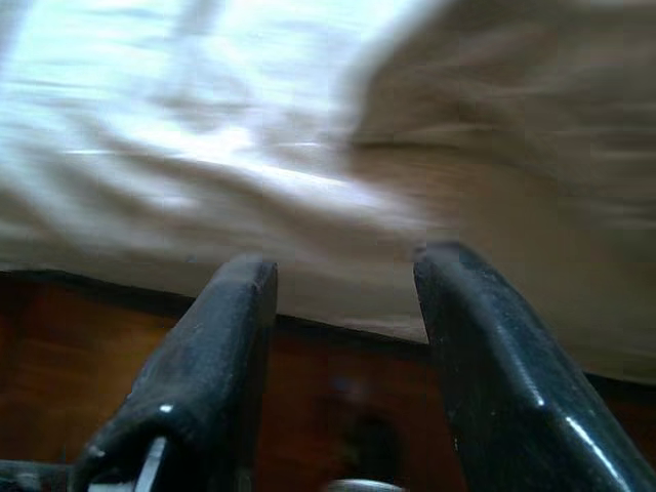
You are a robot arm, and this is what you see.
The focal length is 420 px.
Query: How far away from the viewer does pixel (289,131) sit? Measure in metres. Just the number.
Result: 0.217
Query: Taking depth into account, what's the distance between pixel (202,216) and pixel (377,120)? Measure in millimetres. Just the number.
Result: 115
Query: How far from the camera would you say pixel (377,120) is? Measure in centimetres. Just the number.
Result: 20.5
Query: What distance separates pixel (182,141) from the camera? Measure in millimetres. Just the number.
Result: 224
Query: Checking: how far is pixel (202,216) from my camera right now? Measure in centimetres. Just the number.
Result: 24.1
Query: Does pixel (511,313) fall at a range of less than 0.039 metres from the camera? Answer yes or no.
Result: No
